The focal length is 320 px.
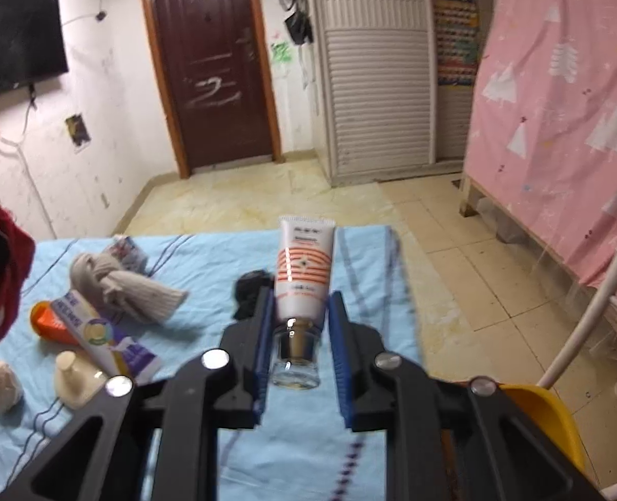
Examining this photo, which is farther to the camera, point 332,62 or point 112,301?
point 332,62

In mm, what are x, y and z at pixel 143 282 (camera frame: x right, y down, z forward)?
(-152, 31, 264)

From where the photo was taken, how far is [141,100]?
2087mm

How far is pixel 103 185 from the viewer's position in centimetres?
171.6

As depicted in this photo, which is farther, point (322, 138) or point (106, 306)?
point (322, 138)

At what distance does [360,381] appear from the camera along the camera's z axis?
7.8 centimetres

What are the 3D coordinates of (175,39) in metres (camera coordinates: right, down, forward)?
(-1.033, -1.628, 1.890)

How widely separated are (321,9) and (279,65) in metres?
0.758

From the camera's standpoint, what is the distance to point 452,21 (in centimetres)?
151.5

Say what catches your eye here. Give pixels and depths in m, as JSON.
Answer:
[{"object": "table", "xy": [377, 256], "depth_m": 0.321}, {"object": "tube", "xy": [304, 268], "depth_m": 0.125}]

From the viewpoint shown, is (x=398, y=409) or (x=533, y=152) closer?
(x=398, y=409)

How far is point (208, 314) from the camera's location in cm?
27.9

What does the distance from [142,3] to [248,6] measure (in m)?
0.860

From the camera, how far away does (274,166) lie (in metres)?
2.519

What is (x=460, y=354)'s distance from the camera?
3.299 ft

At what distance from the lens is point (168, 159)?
8.012 ft

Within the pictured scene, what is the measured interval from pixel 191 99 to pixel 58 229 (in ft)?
4.990

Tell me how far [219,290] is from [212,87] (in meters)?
2.388
